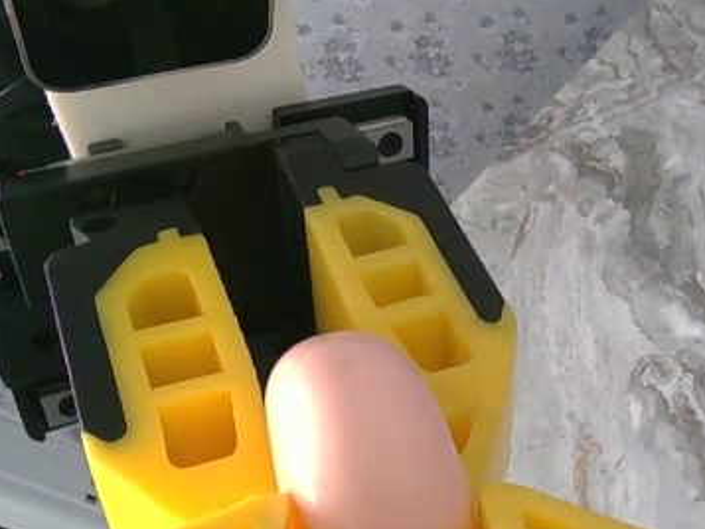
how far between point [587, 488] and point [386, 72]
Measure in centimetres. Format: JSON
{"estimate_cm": 42.6}

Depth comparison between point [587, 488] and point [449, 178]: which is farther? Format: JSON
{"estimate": "point [449, 178]"}

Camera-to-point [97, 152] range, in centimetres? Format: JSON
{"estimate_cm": 15.8}

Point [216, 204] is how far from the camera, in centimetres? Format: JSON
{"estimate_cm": 15.4}

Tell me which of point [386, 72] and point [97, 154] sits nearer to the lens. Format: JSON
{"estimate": "point [97, 154]"}

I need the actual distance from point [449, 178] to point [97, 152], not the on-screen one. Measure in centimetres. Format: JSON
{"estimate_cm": 66.7}

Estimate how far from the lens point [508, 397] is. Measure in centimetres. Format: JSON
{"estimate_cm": 11.8}

